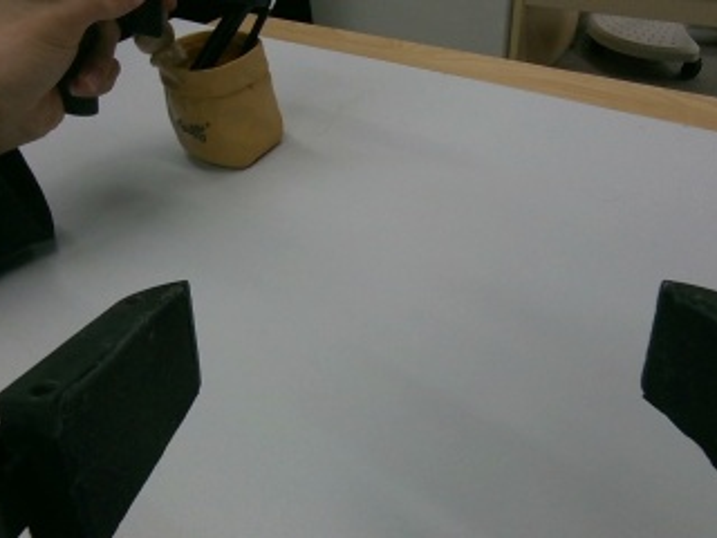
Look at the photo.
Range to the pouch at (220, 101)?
33.1 cm
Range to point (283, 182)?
35.0 cm
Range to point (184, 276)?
29.2 cm
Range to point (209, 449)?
21.3 cm
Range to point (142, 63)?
54.2 cm
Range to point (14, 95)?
27.1 cm
